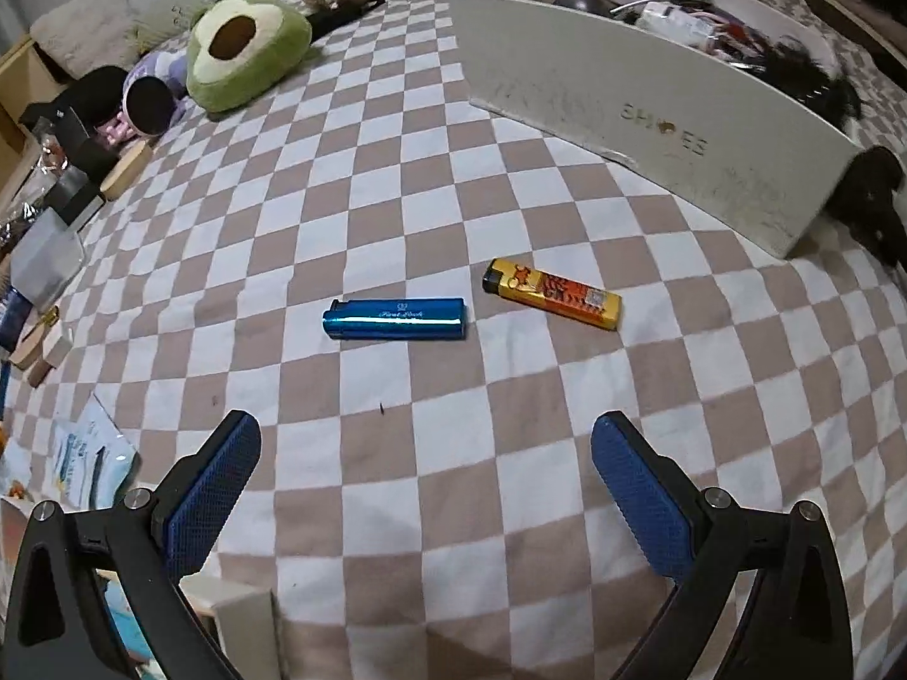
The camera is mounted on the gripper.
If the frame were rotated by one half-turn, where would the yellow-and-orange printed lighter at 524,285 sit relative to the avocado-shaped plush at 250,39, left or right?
Left

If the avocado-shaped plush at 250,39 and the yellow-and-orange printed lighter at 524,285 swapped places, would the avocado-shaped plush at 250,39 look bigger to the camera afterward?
Yes

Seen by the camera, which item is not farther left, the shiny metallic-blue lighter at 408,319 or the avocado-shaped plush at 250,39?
The shiny metallic-blue lighter

